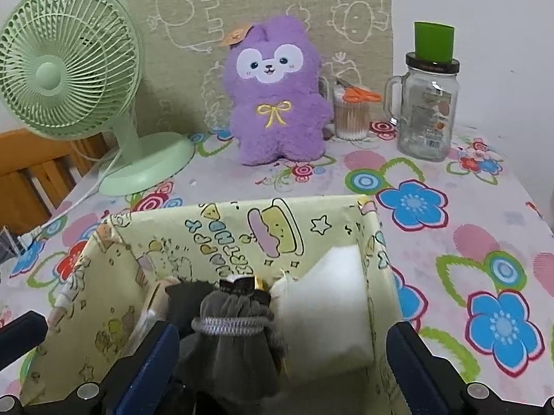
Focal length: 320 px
Q1. Which is smaller in the real world: the purple plush toy or the grey drawstring pouch? Return JSON.
A1. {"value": "grey drawstring pouch"}

Q2. Quick one: is the box @ (208, 241) closer to the lens than the grey drawstring pouch, or farther? Return JSON.
A2. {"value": "farther"}

Q3. To reach the box @ (208, 241) in this image, which way should the purple plush toy go vertically? Return JSON.
A3. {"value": "down"}

Q4. Tell me whether the purple plush toy needs to go down or up in the image to reach the grey drawstring pouch. Return JSON.
A4. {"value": "down"}

Q5. Is the purple plush toy supposed to come closer to the camera or go farther from the camera to get to the grey drawstring pouch? Return JSON.
A5. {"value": "closer"}

